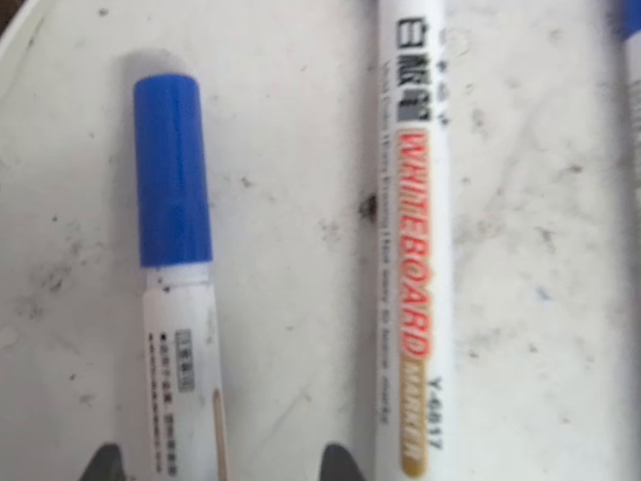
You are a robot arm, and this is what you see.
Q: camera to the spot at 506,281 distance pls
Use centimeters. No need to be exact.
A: 14cm
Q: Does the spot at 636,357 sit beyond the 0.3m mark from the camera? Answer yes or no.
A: no
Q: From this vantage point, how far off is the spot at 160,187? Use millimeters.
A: 109mm
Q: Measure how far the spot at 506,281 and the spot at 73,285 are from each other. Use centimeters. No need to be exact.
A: 9cm
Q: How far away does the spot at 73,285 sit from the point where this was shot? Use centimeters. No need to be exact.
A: 12cm
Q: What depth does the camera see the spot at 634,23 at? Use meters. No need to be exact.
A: 0.14m
